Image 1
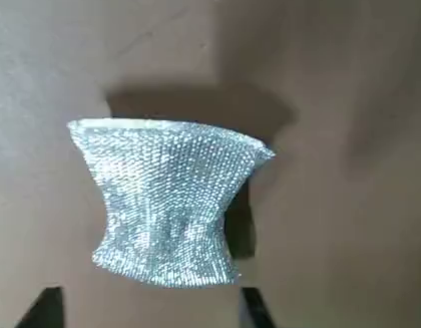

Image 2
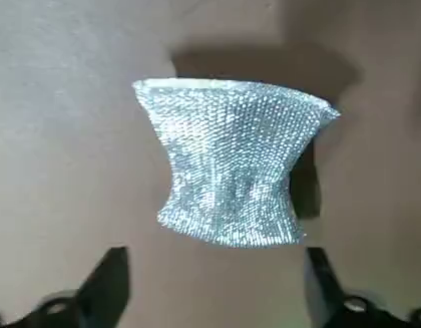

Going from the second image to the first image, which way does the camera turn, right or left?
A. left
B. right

B. right

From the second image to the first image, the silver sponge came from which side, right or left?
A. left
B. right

B. right

